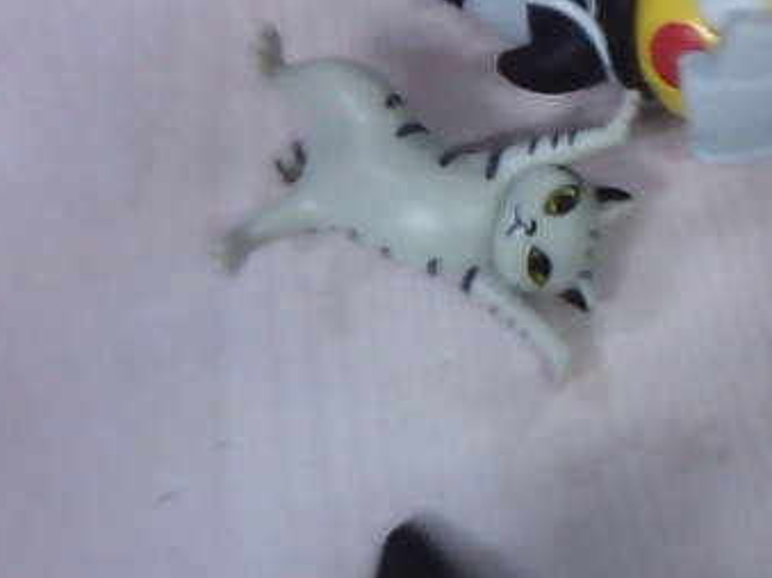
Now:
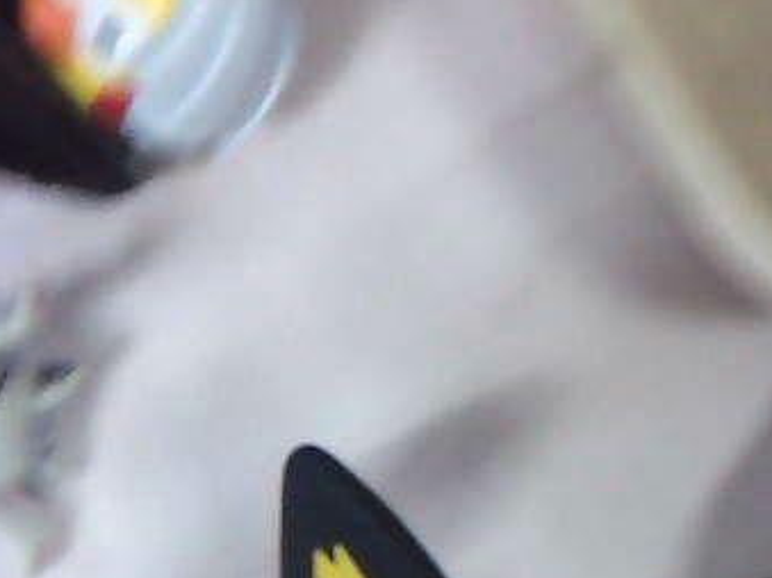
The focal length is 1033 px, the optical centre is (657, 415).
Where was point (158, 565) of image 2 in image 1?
[664, 407]
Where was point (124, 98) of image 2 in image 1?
moved
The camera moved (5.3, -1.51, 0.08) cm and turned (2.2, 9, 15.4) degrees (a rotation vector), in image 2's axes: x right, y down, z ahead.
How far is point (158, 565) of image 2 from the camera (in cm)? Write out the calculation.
Match in image 1: (664, 407)
Lens distortion: small
With the camera's turn undone = (664, 407) rotated by (-2.2, -9, -15.4) degrees = (505, 467)
Disparity in x = 505 - 158 = 347 px
Pixels from centre = 505 - 657 = -152 px
Depth = (focal length * move right - pixels from centre * move ahead) / disparity = (1033 * 5.3 - (-152) * 0.08) / 347 = (5474.9 - (-12.16)) / 347 = 5487.06 / 347 = 15.8 cm
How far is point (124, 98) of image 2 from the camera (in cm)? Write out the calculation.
Match in image 1: it moved, so can't triangulate
Depth ≈ 14.3 cm
